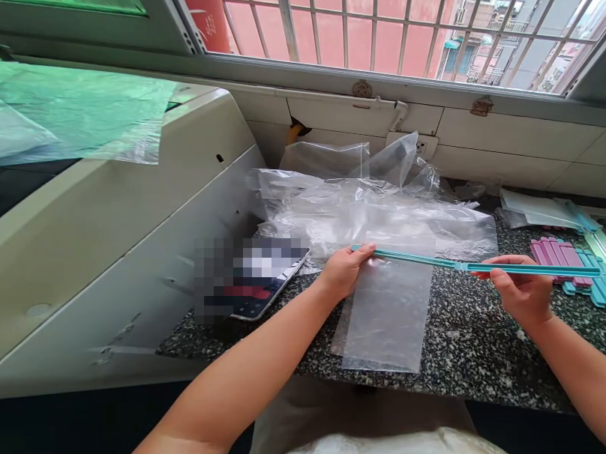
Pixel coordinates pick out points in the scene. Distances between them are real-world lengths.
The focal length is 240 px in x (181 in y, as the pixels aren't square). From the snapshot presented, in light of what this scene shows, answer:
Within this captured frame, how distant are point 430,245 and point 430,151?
0.363 m

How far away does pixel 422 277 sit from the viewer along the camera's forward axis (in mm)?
281

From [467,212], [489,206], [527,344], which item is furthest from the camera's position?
[489,206]

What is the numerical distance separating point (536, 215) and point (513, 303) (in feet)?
1.116

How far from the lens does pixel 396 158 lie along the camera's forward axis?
52.7cm

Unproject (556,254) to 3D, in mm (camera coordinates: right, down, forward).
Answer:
(446, 63, 306)

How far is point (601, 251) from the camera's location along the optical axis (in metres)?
0.306

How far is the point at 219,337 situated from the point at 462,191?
1.939ft

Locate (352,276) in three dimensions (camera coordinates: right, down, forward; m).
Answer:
(0.061, 0.085, 0.297)

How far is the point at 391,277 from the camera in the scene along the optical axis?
0.294 meters

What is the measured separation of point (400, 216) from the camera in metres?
0.391

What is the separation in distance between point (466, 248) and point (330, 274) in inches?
10.59

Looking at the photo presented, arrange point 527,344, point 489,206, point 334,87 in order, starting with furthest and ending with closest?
1. point 334,87
2. point 489,206
3. point 527,344

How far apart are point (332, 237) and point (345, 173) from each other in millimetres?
230

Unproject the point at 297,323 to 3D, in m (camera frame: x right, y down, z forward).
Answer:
(-0.006, 0.148, 0.281)

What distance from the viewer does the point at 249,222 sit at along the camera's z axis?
23.65 inches

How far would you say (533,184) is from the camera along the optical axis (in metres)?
0.480

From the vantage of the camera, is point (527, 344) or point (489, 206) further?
point (489, 206)

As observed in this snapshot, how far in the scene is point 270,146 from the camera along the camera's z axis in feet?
2.212

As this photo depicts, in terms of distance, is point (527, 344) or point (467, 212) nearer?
point (527, 344)

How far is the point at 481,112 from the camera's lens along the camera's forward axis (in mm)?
408

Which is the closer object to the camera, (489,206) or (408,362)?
(408,362)

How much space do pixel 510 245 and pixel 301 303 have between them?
411 mm
